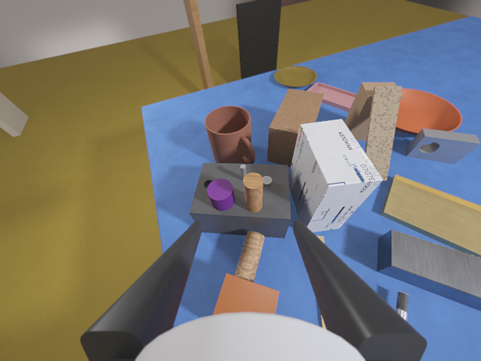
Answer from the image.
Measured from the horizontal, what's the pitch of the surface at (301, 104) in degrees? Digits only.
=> 0
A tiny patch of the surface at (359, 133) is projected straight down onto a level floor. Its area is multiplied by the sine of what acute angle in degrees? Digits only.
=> 0
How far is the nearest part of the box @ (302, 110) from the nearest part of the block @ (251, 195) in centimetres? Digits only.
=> 6
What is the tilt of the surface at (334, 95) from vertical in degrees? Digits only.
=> 89
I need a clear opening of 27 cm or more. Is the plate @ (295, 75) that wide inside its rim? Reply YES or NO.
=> NO
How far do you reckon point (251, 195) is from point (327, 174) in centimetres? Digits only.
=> 9
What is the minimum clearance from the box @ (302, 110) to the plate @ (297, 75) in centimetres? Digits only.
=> 16
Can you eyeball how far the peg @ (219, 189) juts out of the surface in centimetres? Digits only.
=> 3
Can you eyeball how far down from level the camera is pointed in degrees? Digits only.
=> 54
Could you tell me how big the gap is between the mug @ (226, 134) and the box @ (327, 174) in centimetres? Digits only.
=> 7
